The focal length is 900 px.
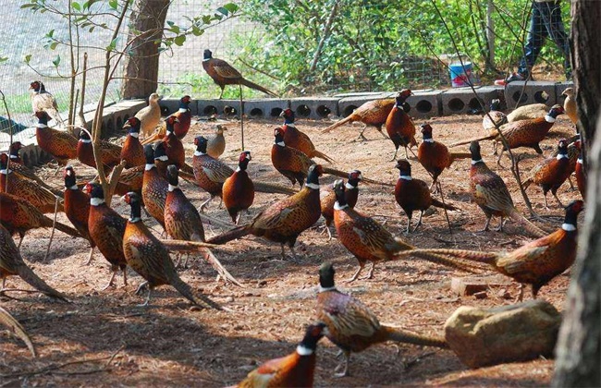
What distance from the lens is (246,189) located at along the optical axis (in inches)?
314

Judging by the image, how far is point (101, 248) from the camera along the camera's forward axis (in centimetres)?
654

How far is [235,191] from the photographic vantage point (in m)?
7.97

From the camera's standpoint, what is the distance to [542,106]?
1151 cm

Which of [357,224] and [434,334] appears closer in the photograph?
[434,334]

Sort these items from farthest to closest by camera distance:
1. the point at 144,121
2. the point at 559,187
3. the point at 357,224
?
the point at 144,121 > the point at 559,187 > the point at 357,224

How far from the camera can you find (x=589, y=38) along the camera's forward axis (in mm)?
4781

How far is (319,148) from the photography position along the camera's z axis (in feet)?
37.8

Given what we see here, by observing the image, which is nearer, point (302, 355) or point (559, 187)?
point (302, 355)

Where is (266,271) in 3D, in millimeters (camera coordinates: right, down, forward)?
(-263, 602, 7031)

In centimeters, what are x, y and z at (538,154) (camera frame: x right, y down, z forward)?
(276, -46, 1046)

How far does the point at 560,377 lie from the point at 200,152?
21.6 ft

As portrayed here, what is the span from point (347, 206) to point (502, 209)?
1.57m

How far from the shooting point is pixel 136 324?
224 inches

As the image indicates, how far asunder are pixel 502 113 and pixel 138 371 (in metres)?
8.07

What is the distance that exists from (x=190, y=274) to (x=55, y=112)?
5657mm

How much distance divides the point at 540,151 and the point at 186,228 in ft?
16.0

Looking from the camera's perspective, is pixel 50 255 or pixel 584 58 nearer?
pixel 584 58

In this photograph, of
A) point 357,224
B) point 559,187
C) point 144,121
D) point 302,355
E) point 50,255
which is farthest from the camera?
point 144,121

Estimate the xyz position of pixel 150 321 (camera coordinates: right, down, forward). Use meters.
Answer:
(-0.96, 0.81, 5.75)

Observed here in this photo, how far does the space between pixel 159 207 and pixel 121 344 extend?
90.5 inches

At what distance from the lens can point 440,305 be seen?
234 inches

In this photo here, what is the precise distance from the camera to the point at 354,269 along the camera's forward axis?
6852 mm
